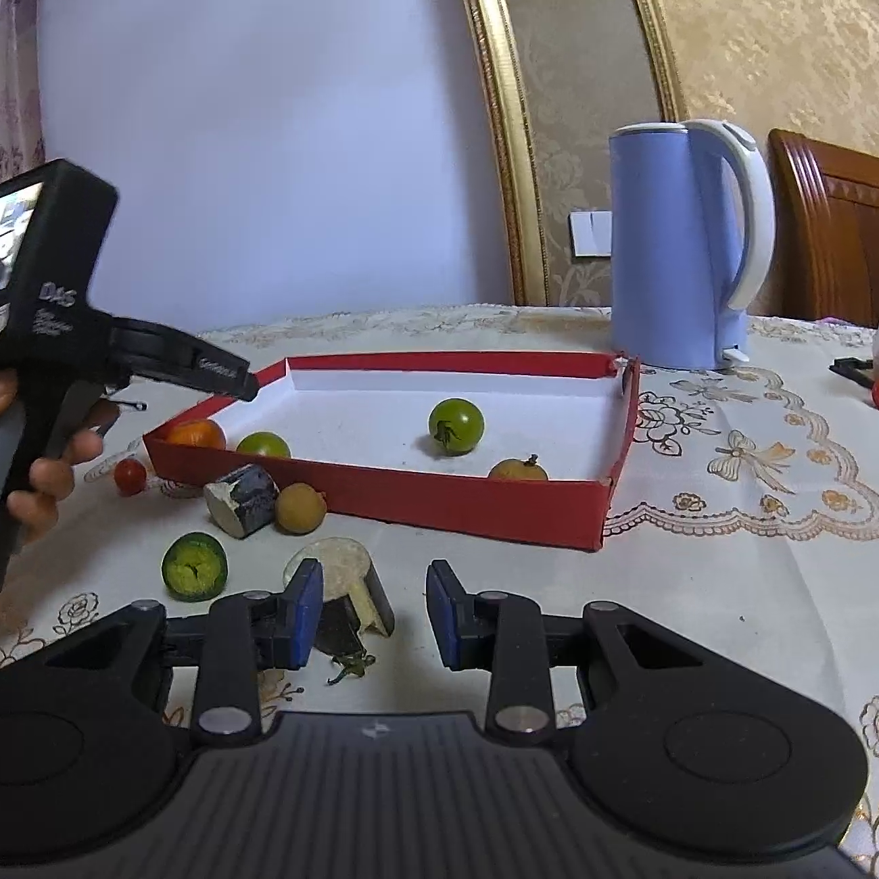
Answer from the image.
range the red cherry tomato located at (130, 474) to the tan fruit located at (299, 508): 6.4 inches
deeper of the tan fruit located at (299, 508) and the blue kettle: the blue kettle
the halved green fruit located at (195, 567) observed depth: 8.6 inches
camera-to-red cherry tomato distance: 13.5 inches
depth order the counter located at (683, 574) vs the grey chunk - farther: the grey chunk
